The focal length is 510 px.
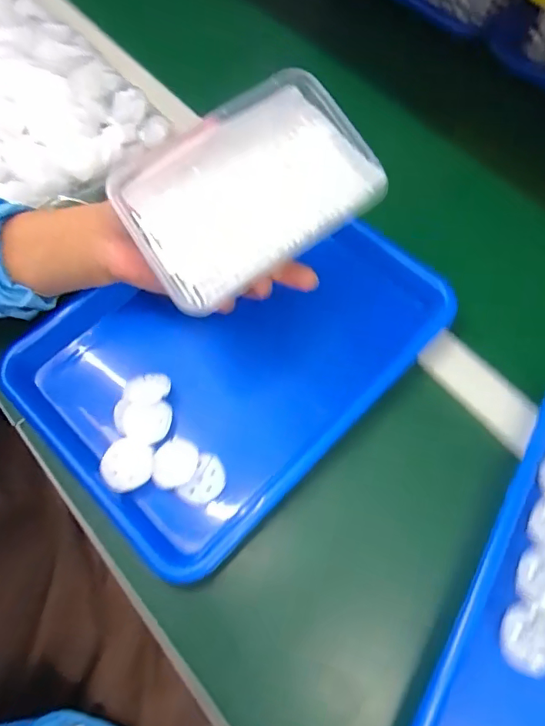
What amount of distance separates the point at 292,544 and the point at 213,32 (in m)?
0.816

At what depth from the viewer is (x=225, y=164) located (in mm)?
355

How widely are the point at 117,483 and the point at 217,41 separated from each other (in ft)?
2.460

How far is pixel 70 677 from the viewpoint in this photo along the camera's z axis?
39.5cm

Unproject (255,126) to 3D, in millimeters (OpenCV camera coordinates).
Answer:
(-12, -165, 356)

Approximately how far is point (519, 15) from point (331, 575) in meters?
0.761

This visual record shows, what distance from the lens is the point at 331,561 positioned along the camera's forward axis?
2.503ft

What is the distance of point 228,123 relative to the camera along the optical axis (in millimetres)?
349

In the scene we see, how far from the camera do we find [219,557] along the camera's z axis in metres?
0.370

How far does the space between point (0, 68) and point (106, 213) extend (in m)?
0.243

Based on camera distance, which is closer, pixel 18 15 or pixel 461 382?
pixel 461 382

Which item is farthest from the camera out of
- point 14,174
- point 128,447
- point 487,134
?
point 487,134

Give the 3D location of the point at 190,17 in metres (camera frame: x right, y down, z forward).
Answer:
(-0.130, -0.551, 0.812)

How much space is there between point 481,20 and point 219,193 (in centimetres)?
47.6

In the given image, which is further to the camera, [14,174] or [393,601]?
[393,601]

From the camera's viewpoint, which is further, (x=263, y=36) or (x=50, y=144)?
(x=263, y=36)

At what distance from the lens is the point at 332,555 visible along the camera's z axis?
0.764 m

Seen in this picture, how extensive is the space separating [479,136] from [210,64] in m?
0.456

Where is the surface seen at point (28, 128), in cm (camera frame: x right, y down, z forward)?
(-24.4, -23.5, 51.0)

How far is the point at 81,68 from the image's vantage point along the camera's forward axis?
527 millimetres

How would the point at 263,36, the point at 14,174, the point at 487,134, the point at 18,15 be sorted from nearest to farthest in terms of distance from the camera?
the point at 14,174 → the point at 18,15 → the point at 487,134 → the point at 263,36

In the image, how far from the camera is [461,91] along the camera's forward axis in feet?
2.186

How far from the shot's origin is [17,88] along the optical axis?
1.638ft
